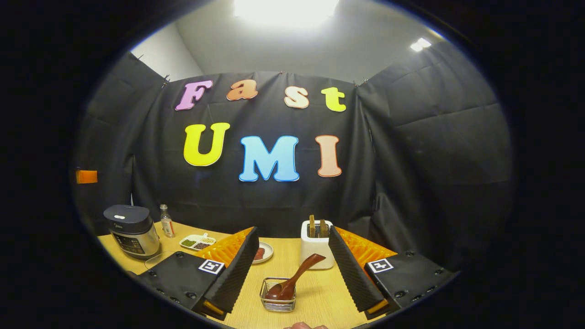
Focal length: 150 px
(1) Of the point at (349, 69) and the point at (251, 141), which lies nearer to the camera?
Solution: point at (251, 141)
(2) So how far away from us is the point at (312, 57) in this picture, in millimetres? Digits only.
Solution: 1112
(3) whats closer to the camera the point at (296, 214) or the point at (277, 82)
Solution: point at (296, 214)
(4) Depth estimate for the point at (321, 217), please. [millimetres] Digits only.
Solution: 806
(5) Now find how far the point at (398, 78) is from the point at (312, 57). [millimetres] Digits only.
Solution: 946
